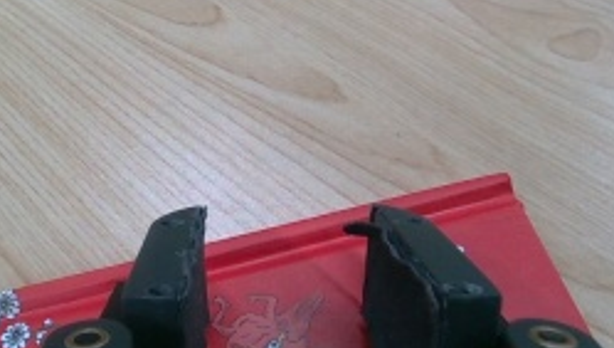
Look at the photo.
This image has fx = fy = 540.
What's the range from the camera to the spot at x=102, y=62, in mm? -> About 167 mm.
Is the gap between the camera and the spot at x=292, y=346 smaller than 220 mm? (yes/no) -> Yes
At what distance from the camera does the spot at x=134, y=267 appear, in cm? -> Close to 7 cm.
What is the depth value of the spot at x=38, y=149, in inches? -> Estimated at 6 in.
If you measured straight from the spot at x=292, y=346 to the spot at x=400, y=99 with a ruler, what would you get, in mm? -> It's about 79 mm.
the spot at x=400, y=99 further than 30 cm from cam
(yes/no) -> No
